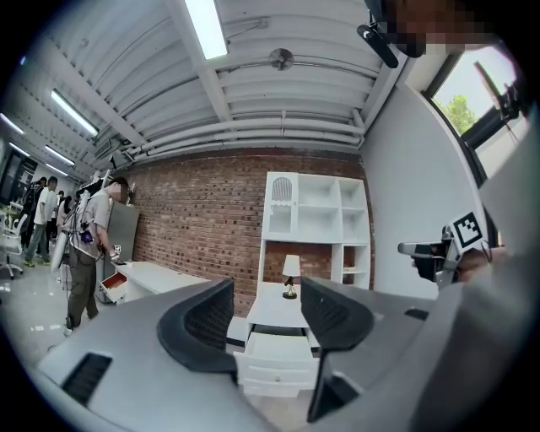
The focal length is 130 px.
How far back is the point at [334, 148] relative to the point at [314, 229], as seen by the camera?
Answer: 0.31 metres
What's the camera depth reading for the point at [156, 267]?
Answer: 1.30 metres
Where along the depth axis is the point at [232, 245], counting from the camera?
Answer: 1.40 metres
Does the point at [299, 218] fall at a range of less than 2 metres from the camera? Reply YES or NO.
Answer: YES
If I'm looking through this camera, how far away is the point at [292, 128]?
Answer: 1.41 metres
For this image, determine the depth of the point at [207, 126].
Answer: 1.34 metres
